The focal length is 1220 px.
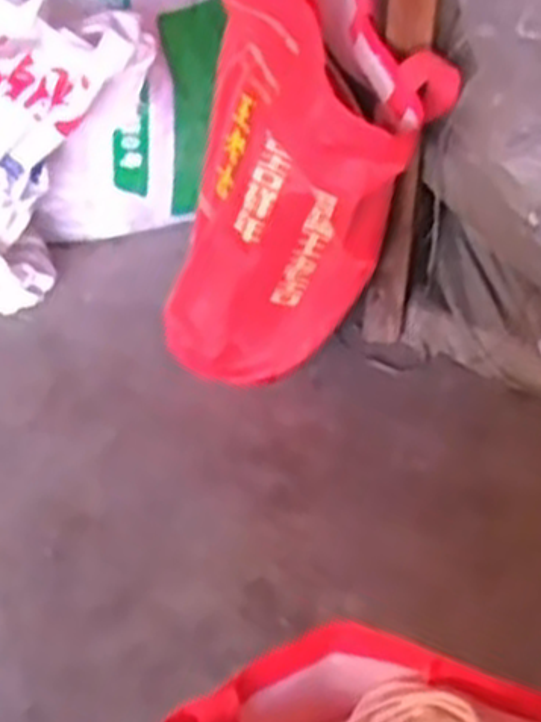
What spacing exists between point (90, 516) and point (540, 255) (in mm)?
505

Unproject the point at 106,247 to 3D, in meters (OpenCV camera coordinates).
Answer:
(-0.208, -0.145, 1.544)

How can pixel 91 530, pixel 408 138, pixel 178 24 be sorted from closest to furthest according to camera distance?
pixel 408 138, pixel 91 530, pixel 178 24

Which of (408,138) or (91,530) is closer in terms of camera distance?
(408,138)

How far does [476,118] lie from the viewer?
1.107m

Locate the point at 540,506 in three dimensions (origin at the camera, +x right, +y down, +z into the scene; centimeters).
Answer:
(26.5, 14.3, 119.4)

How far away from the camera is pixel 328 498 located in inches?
47.71

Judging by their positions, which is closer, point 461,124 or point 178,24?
point 461,124

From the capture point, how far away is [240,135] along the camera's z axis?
131.8cm

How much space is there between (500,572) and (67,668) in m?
0.402

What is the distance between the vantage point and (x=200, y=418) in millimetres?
1294

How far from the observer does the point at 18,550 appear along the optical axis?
1165 mm

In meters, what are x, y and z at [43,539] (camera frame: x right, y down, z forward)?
(-0.217, 0.171, 1.176)

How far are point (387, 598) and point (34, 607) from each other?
1.048ft

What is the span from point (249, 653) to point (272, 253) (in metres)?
0.398

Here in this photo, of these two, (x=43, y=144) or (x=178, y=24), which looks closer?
(x=43, y=144)

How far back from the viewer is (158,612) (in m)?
1.099

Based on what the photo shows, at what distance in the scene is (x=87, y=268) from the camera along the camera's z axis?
1520mm

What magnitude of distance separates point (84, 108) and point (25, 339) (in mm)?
295

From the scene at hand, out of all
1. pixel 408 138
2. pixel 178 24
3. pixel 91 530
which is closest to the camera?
pixel 408 138

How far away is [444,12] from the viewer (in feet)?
3.881

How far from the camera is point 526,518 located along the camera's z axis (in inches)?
46.58

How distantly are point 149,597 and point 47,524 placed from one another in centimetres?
14.4
